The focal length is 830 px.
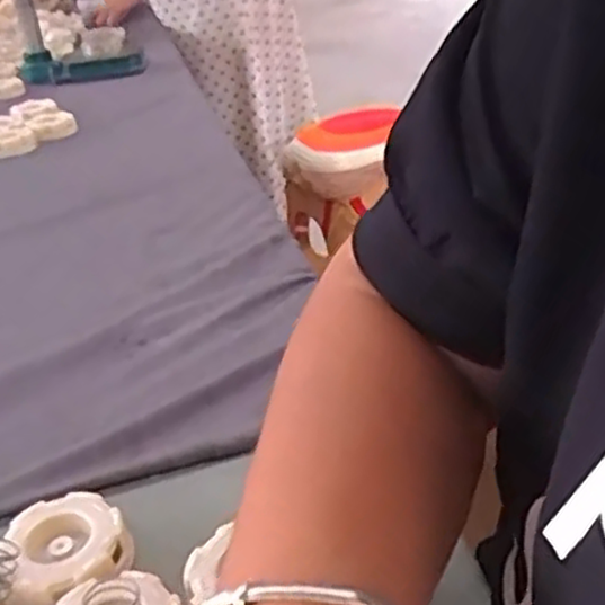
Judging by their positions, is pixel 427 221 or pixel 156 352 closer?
pixel 427 221

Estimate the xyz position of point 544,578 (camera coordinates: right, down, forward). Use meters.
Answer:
(0.074, 0.084, 0.255)

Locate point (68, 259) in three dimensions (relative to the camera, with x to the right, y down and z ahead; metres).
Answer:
(-0.203, -0.037, 0.722)

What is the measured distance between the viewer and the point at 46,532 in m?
0.409

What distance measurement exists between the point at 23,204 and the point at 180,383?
0.408 metres

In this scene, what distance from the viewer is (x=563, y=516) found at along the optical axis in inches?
9.66

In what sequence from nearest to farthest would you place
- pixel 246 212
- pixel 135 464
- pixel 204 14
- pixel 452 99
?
1. pixel 452 99
2. pixel 135 464
3. pixel 246 212
4. pixel 204 14

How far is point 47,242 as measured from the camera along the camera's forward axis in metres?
0.759

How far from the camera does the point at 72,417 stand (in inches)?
19.74

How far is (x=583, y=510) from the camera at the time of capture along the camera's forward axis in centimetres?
24.0

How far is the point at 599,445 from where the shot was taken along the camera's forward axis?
23.6cm

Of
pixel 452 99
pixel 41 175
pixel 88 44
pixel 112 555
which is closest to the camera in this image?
pixel 452 99

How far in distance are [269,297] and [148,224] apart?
204 millimetres

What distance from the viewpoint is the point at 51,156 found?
965mm

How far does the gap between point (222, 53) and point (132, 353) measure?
43.38 inches

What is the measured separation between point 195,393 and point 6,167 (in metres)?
0.555

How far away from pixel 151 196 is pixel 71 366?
30.4 centimetres

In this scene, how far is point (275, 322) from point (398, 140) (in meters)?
0.262

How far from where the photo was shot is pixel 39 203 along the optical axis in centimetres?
83.8

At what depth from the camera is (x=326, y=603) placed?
23.3 centimetres

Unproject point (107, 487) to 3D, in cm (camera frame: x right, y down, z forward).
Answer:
(-10.5, 10.0, 44.7)

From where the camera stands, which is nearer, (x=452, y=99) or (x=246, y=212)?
(x=452, y=99)
